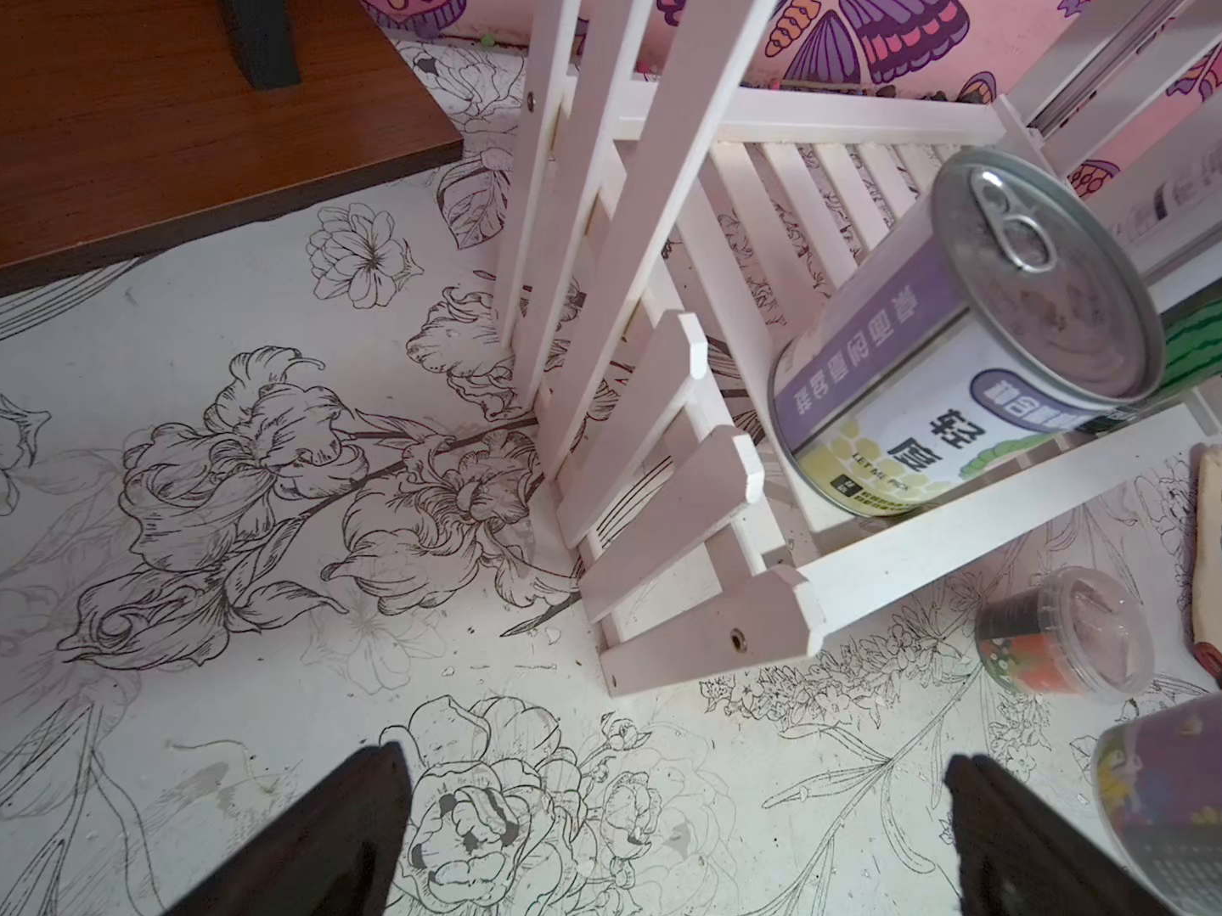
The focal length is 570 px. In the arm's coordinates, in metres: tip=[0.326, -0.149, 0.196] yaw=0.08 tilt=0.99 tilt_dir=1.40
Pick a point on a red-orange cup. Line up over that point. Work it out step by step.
Red-orange cup: pixel (1061, 631)
Spot straight below the gripper: (529, 775)
Error right in the image ≈ 0.269 m
Error up in the image ≈ 0.063 m
Image right, in the arm's axes = (cos(yaw), sin(yaw)) = (cos(0.08), sin(0.08)) = (0.997, 0.080)
Image up, in the arm's axes = (-sin(yaw), cos(yaw)) = (-0.080, 0.997)
Move = error right * image right + error up * image up = 0.269 * (0.997, 0.080) + 0.063 * (-0.080, 0.997) = (0.263, 0.084) m
Goal = tip + move = (0.326, -0.149) + (0.263, 0.084) = (0.589, -0.065) m
Distance to move = sqrt(0.263^2 + 0.084^2) = 0.276 m
Lined up before moving (within 0.02 m)? 0.276 >= 0.02, so no
